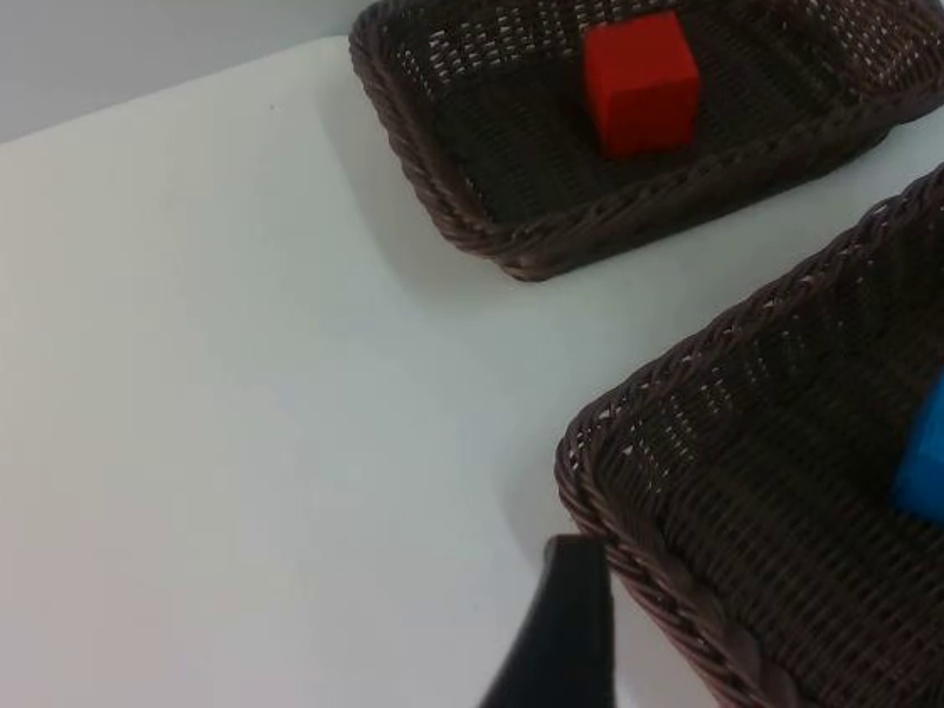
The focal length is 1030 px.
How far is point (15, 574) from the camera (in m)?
0.468
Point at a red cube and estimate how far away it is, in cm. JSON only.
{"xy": [641, 78], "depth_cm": 52.6}
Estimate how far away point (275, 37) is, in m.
0.641
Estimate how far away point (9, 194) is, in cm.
59.6
